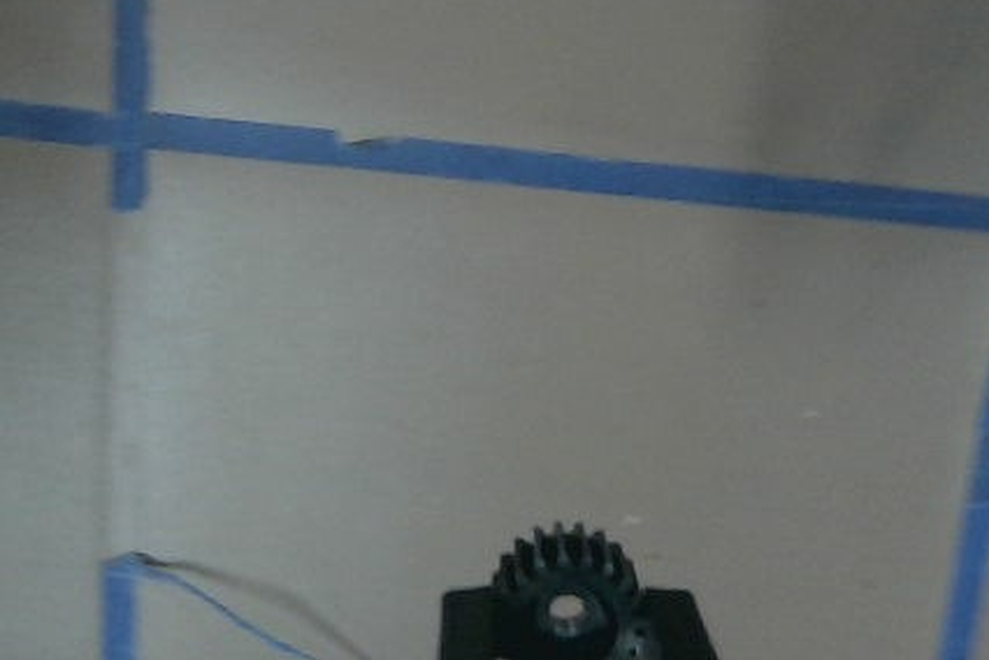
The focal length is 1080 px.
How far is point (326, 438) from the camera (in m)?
0.306
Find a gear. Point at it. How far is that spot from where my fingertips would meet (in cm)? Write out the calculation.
Where the fingertips would meet: at (567, 658), depth ≈ 16.0 cm
Gear: at (567, 593), depth ≈ 15.4 cm
Forward = object depth − fingertip depth = 15.4 − 16.0 = -0.6 cm
Right of the fingertips ≈ 0.0 cm
Down from the fingertips ≈ -1.1 cm
Distance = √(forward² + right² + down²) = √((-0.6)² + 0.0² + (-1.1)²) = 1.3 cm
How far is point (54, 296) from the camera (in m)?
0.296
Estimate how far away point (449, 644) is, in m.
0.141
